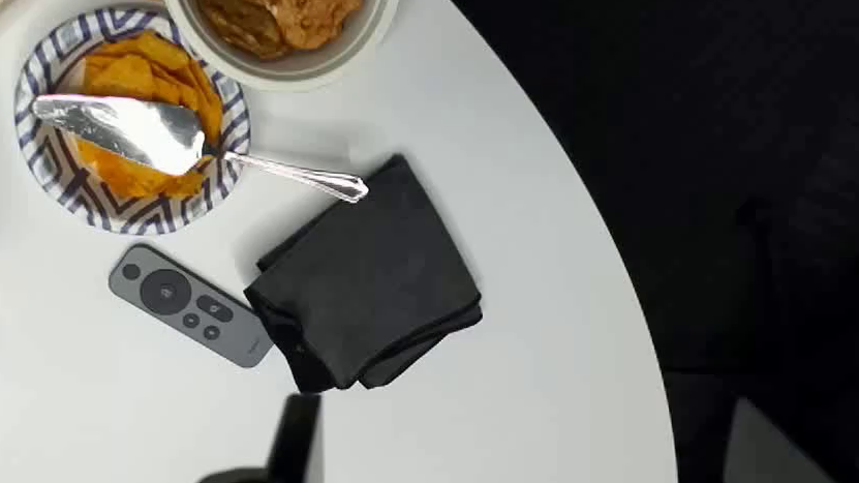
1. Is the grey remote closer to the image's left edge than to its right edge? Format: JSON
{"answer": "yes"}
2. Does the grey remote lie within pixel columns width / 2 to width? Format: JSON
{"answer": "no"}
